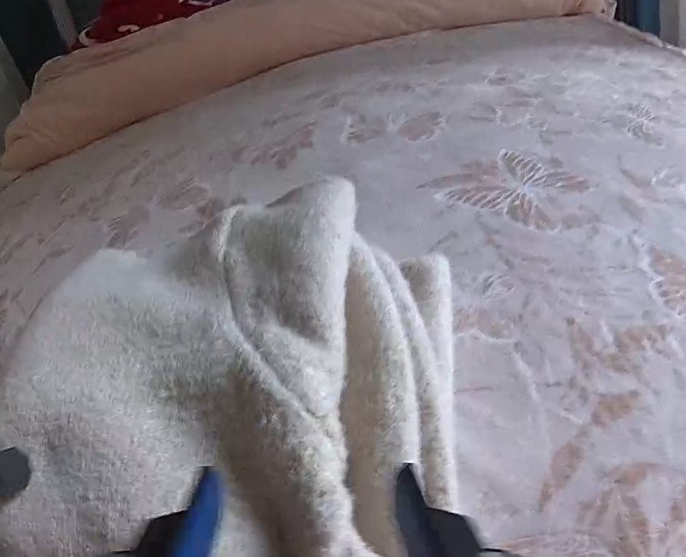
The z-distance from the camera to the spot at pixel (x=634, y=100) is 504 millimeters.
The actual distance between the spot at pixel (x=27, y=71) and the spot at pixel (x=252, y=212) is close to 2288 millimeters.
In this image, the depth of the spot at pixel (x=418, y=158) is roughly 432 millimeters.
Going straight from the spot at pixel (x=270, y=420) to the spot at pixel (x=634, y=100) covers 644 millimeters.
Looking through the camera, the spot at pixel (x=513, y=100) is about 531 millimeters away.
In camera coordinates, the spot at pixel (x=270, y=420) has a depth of 154 millimeters.
